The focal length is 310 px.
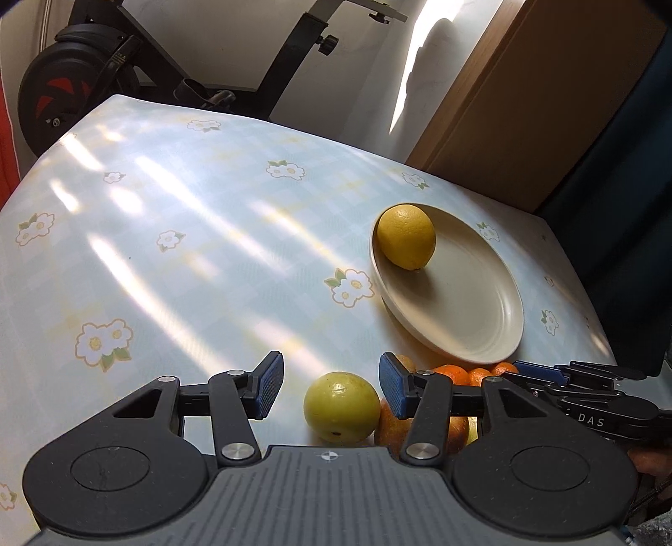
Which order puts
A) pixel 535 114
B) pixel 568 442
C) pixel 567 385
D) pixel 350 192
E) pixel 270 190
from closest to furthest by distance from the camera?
pixel 568 442 < pixel 567 385 < pixel 270 190 < pixel 350 192 < pixel 535 114

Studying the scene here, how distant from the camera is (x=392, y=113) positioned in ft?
2.200

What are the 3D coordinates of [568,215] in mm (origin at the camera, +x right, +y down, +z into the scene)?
(543, -162, 564)

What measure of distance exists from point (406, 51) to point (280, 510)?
877 millimetres

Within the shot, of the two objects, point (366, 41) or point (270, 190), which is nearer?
point (270, 190)

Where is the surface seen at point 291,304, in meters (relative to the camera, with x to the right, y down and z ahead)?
(-0.033, 0.015, 0.245)

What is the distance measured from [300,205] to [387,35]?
2.827 feet

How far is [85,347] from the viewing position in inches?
6.36

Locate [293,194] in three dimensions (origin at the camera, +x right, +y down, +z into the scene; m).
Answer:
(-0.043, -0.097, 0.322)

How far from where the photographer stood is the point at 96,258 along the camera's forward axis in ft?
0.651

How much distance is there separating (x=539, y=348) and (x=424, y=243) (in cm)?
22.0

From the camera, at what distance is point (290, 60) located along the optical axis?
23.58 inches

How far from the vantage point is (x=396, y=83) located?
0.666 metres

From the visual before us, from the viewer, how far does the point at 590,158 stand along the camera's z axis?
1.524 ft

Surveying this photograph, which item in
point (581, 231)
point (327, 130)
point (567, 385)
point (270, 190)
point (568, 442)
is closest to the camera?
point (568, 442)

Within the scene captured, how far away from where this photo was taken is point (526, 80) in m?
0.357

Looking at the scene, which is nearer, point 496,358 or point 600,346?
point 496,358

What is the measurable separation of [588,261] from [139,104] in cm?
90.0

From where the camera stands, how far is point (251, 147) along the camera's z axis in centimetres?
35.0

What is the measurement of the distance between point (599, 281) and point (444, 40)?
0.605 meters

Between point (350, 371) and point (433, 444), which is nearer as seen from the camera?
point (433, 444)

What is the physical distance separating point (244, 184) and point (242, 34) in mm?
818

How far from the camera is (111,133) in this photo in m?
0.284
